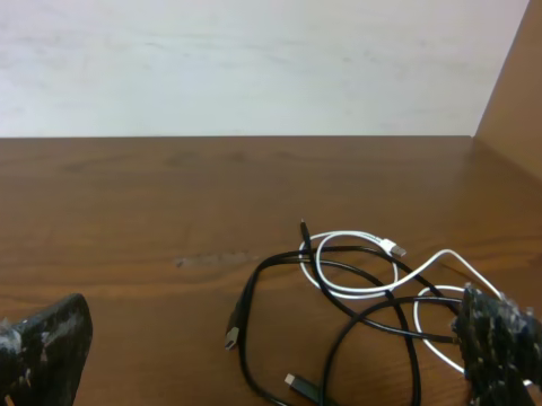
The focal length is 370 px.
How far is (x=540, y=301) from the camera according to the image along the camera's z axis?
1.158 ft

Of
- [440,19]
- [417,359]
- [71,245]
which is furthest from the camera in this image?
[440,19]

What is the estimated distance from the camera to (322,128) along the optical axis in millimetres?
677

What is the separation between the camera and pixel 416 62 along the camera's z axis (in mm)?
654

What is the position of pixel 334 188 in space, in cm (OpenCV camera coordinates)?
(8.8, -2.0, 51.0)

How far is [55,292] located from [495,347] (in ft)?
1.083

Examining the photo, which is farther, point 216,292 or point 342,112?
point 342,112

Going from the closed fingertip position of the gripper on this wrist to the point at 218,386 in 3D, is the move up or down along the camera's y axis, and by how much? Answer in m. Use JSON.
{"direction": "down", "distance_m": 0.092}

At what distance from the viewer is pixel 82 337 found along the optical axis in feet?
0.281

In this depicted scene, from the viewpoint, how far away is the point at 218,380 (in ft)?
0.838

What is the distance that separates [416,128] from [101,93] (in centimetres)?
57.1

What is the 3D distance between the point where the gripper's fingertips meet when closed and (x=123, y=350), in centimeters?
21.8

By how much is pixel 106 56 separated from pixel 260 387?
1.599 ft

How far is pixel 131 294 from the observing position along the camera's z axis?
315mm

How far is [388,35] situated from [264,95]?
0.766 feet

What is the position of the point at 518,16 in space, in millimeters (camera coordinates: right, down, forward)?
(441, -333, 650)

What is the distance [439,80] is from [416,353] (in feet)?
1.848

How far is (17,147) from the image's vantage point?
0.526 m

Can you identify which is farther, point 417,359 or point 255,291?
point 255,291

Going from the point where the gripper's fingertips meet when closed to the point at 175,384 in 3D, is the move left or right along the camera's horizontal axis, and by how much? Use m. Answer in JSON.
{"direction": "left", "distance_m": 0.064}

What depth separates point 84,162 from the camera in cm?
50.5

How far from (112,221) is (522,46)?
0.738 metres

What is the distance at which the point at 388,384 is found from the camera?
265mm

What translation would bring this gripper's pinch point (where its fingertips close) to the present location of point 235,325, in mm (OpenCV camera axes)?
(-27, 63, 196)

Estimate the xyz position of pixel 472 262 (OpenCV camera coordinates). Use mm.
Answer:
(218, 64, 397)

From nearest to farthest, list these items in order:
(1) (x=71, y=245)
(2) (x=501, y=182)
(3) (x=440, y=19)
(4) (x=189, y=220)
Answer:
(1) (x=71, y=245) < (4) (x=189, y=220) < (2) (x=501, y=182) < (3) (x=440, y=19)

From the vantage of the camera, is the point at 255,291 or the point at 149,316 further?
the point at 255,291
